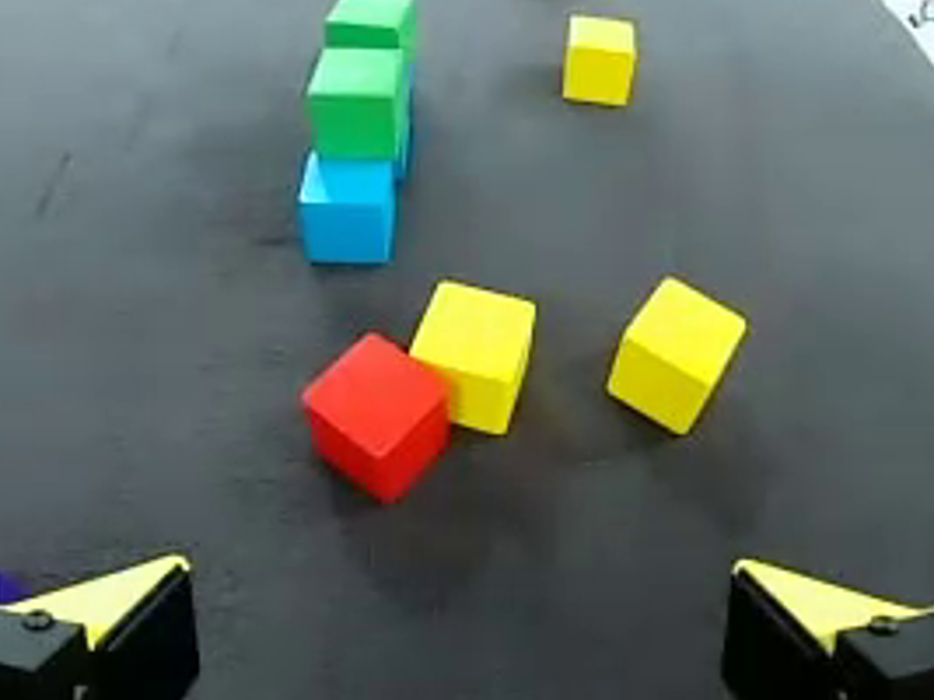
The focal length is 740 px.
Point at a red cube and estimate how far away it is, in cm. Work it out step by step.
Location: (372, 414)
Endpoints: (330, 365), (429, 464)
Span in the image = sqrt((429 - 330)^2 + (464 - 365)^2) = 140 px
Physical span ≈ 4.0 cm
Distance = focal length * physical span / span in the image = 740 * 4.0 / 140 = 21.1 cm
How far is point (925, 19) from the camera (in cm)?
160.3
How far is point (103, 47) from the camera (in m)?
0.375
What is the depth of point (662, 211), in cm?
29.0
